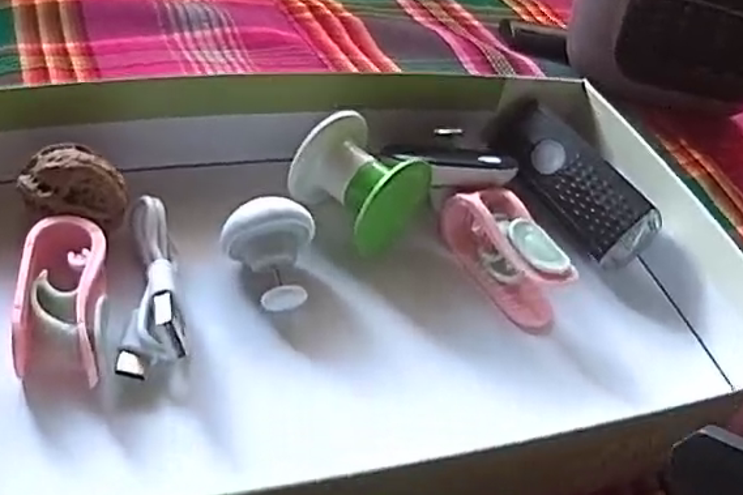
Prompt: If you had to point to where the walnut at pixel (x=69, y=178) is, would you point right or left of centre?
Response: left

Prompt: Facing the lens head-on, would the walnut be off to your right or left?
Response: right

